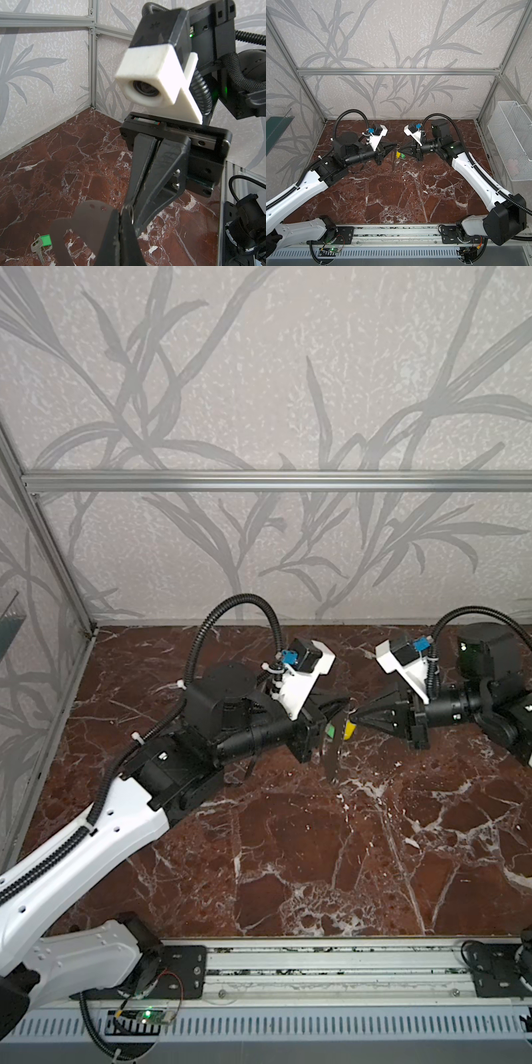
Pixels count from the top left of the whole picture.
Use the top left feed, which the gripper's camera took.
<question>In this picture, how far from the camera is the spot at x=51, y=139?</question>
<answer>60.0 centimetres</answer>
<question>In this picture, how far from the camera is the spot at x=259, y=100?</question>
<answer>16.4 centimetres</answer>
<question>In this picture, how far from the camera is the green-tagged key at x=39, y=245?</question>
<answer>34.1 centimetres</answer>
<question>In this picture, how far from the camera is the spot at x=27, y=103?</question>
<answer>54.7 centimetres</answer>
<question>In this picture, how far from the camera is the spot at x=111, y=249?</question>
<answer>6.4 centimetres</answer>
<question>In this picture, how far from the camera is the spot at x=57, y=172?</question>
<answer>49.7 centimetres</answer>
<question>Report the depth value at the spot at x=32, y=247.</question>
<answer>33.6 centimetres</answer>
